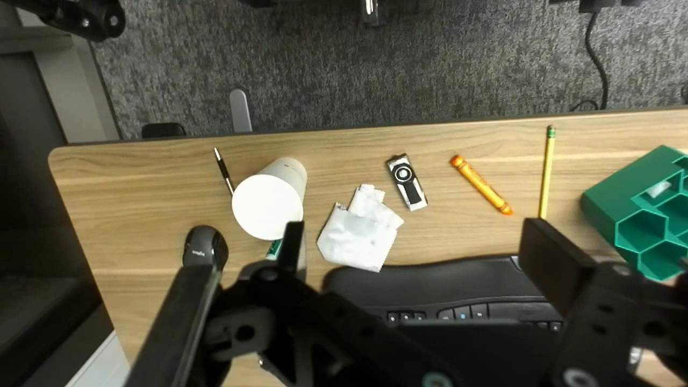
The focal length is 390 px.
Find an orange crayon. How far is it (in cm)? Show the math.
Position in the image: (457, 162)
Opposite edges: (453, 157), (511, 214)
Span in pixels = sqrt((511 - 453)^2 + (214 - 157)^2) = 81 px
Real span ≈ 11.8 cm
Depth = focal length * real span / span in pixels = 390 * 11.8 / 81 = 56.8 cm
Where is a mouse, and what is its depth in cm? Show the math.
Position in the image: (206, 251)
Opposite edges: (184, 244), (227, 249)
Span in pixels = sqrt((227 - 184)^2 + (249 - 244)^2) = 43 px
Real span ≈ 6.6 cm
Depth = focal length * real span / span in pixels = 390 * 6.6 / 43 = 59.9 cm
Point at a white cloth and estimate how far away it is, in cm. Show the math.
Position in the image: (357, 237)
Opposite edges: (343, 264), (380, 190)
Span in pixels = sqrt((380 - 343)^2 + (264 - 190)^2) = 83 px
Real span ≈ 13.1 cm
Depth = focal length * real span / span in pixels = 390 * 13.1 / 83 = 61.6 cm
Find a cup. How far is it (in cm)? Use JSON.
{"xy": [269, 194], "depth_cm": 47.5}
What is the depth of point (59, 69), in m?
1.260
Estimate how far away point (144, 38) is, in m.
1.252
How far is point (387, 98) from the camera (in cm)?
121.2
